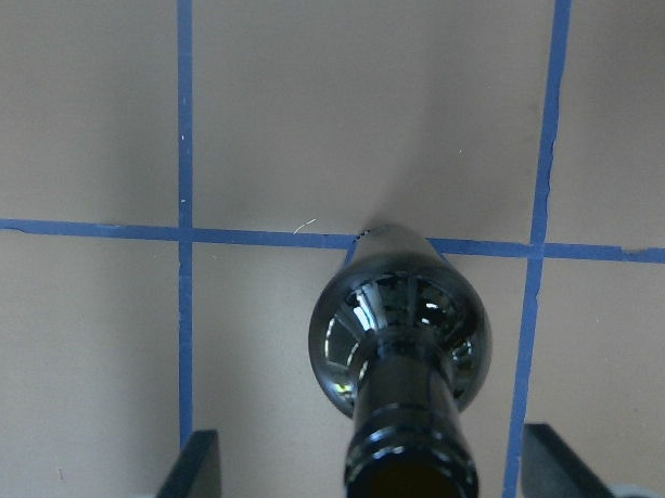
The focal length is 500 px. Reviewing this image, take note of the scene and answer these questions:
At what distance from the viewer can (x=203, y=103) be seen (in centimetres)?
34.1

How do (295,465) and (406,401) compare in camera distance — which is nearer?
(406,401)

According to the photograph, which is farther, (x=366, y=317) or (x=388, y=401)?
(x=366, y=317)

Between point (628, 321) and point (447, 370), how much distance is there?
0.772 ft

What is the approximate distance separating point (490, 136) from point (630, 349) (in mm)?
174

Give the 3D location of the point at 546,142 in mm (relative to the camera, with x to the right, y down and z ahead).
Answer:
(138, -69, 324)

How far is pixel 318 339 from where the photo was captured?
19.2 centimetres

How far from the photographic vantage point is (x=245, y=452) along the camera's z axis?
37.8cm

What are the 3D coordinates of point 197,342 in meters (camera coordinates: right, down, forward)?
(-0.099, 0.068, 0.368)

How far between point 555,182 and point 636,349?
0.420 ft

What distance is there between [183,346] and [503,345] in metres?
0.229

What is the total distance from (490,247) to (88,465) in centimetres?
34.8

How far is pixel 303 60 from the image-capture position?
0.331m

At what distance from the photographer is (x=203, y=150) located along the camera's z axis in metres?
0.346

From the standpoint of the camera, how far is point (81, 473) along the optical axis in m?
0.394

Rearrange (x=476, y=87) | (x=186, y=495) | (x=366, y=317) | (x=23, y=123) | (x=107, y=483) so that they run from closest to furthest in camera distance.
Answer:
(x=186, y=495) → (x=366, y=317) → (x=476, y=87) → (x=23, y=123) → (x=107, y=483)

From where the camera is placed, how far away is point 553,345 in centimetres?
34.4

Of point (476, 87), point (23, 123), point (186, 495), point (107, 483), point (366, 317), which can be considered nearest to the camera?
point (186, 495)

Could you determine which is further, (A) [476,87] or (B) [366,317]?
(A) [476,87]

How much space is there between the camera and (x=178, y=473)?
12.0cm

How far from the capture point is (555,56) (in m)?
0.316

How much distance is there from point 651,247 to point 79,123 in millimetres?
397

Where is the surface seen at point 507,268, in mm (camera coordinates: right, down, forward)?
(118, 13, 339)
